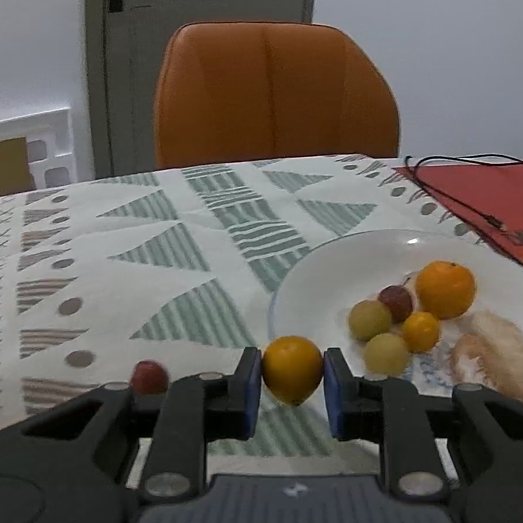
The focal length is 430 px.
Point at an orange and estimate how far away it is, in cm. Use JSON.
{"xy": [446, 288], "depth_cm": 27.5}
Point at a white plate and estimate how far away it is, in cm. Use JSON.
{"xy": [352, 267], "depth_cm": 29.7}
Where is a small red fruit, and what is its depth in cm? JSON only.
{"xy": [149, 377], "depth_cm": 21.0}
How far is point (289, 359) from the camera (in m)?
0.13
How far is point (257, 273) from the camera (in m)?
0.32
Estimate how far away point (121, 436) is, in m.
0.08
